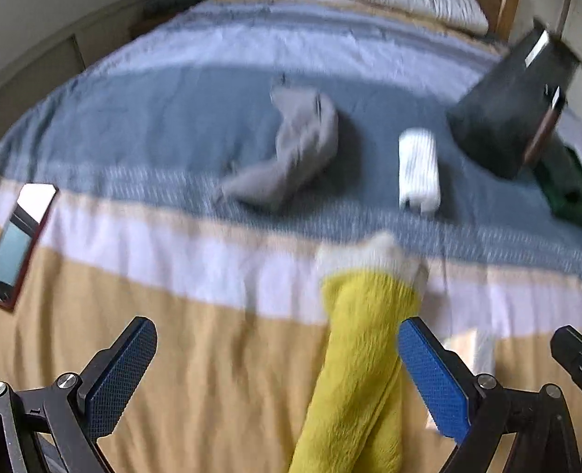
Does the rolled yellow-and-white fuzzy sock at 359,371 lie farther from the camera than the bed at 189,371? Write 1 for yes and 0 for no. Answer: 0
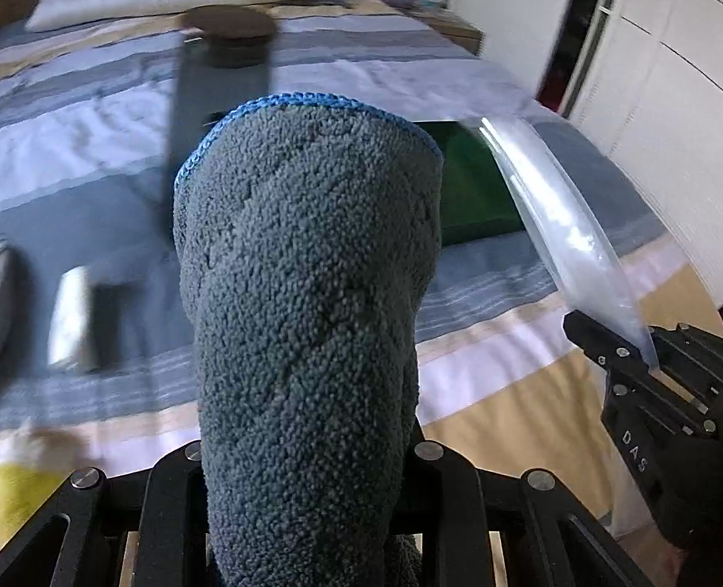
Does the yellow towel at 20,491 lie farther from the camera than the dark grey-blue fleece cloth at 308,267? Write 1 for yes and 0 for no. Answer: 1
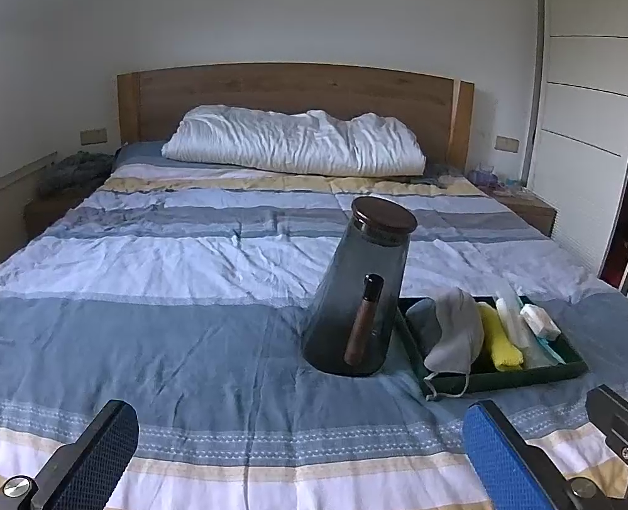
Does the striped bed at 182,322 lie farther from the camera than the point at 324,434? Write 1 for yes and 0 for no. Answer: 1
